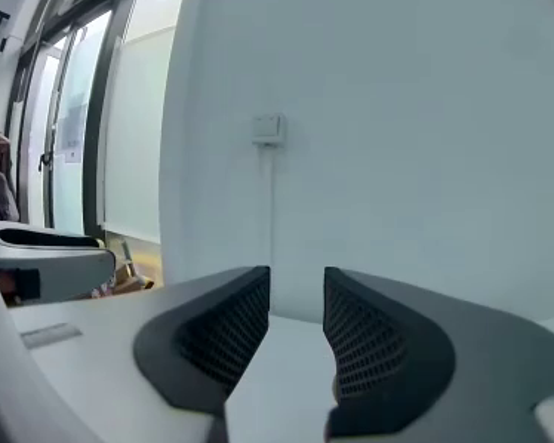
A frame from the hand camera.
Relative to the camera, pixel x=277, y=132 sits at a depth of 539 mm.
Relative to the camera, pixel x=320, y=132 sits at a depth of 535 mm.
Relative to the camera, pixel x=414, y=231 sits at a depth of 511 mm.
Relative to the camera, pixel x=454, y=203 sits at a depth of 467 mm.
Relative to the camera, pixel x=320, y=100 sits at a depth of 514 mm.
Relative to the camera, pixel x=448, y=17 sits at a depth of 344 mm.
